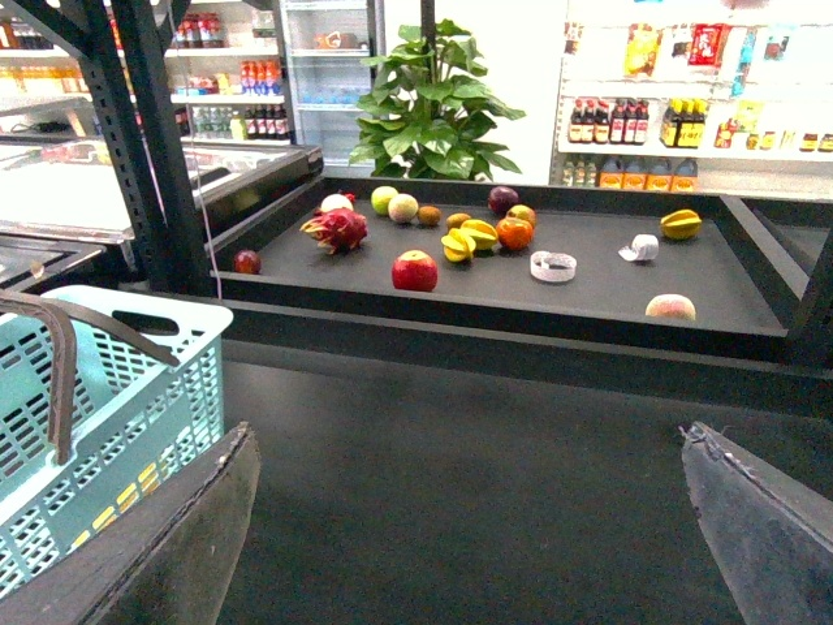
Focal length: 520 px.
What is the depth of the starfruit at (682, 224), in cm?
123.5
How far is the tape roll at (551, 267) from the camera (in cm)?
112.3
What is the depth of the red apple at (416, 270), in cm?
108.6
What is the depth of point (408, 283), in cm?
106.7
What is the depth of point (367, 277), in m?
1.162
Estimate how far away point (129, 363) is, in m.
0.607
